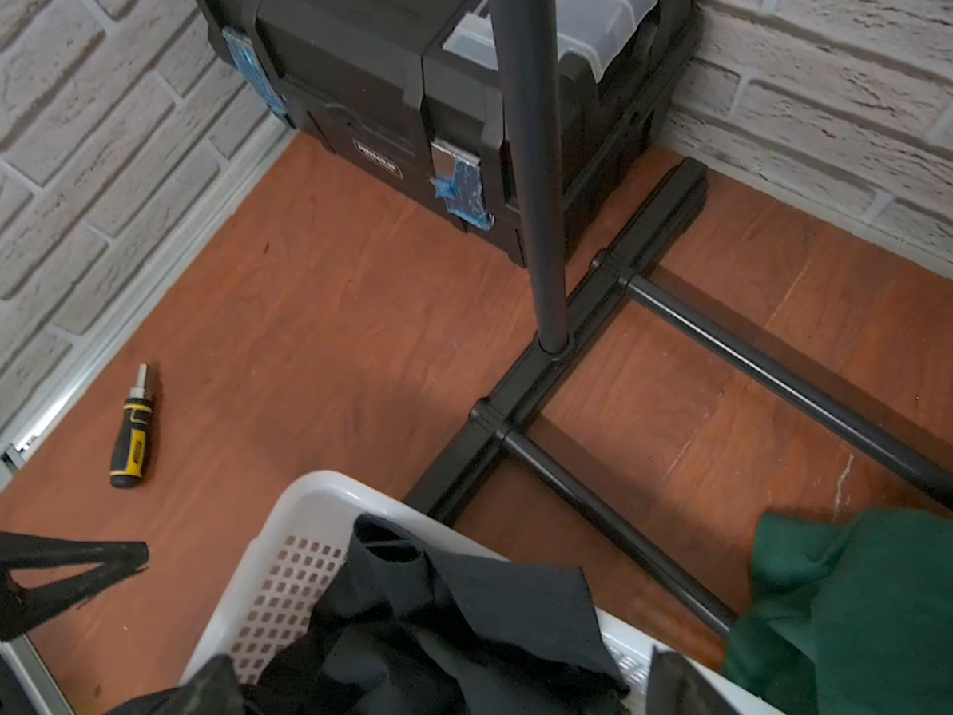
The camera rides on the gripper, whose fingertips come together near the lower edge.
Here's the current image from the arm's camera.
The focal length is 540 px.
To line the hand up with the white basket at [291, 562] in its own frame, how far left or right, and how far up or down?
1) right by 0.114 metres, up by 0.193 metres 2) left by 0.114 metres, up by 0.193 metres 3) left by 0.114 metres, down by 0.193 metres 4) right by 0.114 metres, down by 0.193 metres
3
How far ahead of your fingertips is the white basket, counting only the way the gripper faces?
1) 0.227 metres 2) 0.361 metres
1
